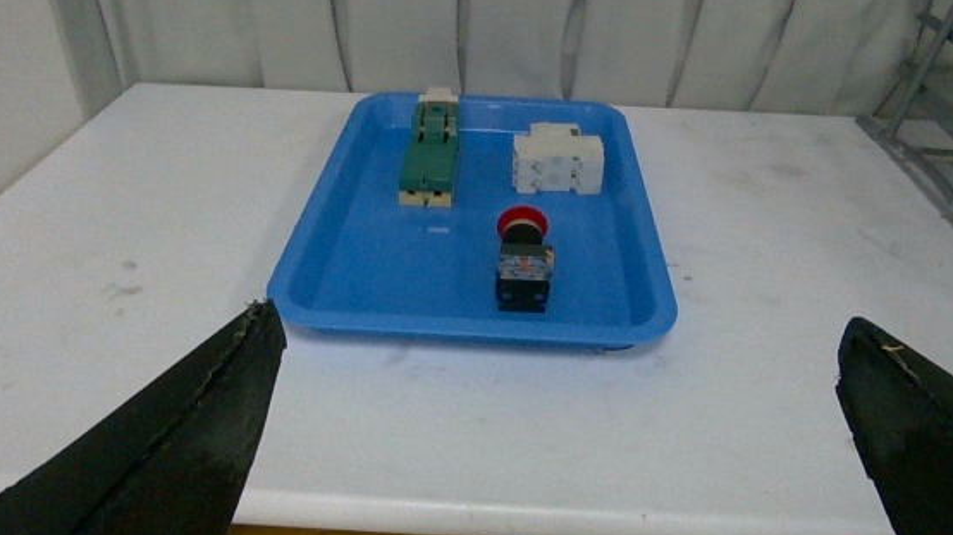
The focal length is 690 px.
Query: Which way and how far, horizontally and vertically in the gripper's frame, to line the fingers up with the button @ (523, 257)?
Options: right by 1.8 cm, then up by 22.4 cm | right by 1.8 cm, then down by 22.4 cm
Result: right by 1.8 cm, then down by 22.4 cm
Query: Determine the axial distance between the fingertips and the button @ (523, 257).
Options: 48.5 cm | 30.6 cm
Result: 30.6 cm
